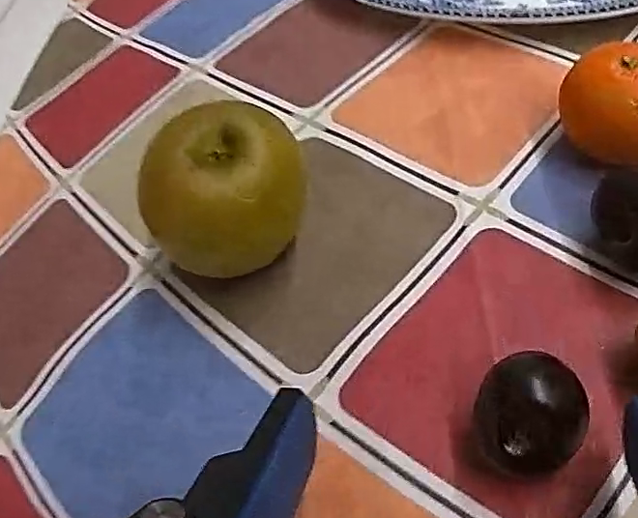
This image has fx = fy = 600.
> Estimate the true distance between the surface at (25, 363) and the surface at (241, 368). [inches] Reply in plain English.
Straight line: 3.3 inches.
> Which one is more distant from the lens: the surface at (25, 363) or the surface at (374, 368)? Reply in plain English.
The more distant is the surface at (25, 363).
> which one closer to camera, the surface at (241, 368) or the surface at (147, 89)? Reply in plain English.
The surface at (241, 368) is in front.
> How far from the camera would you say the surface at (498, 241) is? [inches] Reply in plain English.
Close to 6.3 inches.
